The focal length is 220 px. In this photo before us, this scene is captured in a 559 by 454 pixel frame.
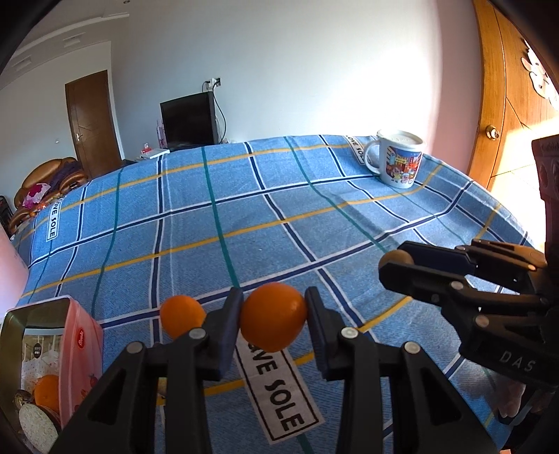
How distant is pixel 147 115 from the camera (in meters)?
2.07

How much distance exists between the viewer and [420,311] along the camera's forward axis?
0.15 metres

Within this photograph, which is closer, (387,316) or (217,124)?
(387,316)

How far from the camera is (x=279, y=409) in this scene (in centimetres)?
10.3

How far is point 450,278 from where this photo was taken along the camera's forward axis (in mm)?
79

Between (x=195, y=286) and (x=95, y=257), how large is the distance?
0.549 feet

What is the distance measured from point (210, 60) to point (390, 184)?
1686mm

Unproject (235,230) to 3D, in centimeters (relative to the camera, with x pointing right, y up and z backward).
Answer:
(-4.4, 1.0, -24.7)

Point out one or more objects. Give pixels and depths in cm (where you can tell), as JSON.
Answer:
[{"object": "picture mug", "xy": [398, 159], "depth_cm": 31.1}, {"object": "blue checked cloth", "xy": [280, 217], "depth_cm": 26.6}, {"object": "open pink tin", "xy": [82, 349]}, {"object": "small brown fruit", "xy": [397, 258], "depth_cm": 11.5}]

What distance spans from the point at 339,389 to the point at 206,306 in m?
0.12

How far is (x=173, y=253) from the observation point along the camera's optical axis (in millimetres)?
217

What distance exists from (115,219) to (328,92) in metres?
1.17

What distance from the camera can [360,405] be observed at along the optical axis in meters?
0.04

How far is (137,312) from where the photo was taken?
0.15 metres

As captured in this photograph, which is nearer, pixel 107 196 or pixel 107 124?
pixel 107 196

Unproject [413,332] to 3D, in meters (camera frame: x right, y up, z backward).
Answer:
(0.115, -0.077, -0.135)

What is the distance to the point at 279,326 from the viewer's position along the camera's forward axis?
9.8cm

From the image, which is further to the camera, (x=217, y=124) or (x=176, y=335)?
(x=217, y=124)
